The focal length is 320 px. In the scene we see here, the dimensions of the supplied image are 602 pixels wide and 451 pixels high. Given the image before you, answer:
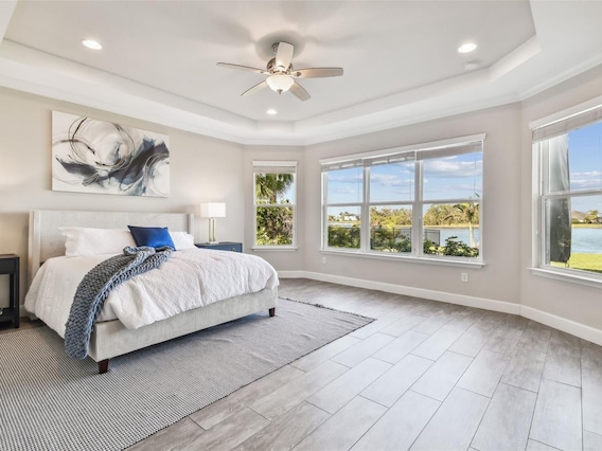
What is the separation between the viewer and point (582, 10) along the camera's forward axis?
230 cm

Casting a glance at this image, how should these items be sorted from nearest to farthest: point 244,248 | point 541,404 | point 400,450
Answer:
point 400,450, point 541,404, point 244,248

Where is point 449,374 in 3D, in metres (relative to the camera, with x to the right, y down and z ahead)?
(1.06, 1.06, 2.28)

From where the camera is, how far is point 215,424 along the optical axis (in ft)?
5.55

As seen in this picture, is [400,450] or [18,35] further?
[18,35]

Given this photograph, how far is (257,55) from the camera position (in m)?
3.16

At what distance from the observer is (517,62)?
3.09 metres

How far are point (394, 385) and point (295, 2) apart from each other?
2.84 m

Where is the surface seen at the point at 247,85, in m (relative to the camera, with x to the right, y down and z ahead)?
(-0.66, -1.72, 3.86)

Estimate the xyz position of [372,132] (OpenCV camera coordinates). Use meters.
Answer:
(1.13, -1.48, 5.06)

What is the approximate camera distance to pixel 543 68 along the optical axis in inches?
124

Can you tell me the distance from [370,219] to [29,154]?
458cm

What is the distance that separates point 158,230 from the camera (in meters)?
3.92

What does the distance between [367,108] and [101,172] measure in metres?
3.65

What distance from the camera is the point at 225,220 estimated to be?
5544 mm

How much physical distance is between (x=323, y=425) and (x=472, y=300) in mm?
3149

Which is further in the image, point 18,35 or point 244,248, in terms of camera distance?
point 244,248

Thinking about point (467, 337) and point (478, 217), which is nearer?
point (467, 337)

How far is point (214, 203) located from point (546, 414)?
4.35 m

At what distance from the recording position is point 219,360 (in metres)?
2.44

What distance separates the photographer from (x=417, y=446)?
5.08ft

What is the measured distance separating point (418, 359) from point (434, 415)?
0.74 m

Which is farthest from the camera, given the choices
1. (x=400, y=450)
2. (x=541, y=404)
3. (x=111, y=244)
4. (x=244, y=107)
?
(x=244, y=107)
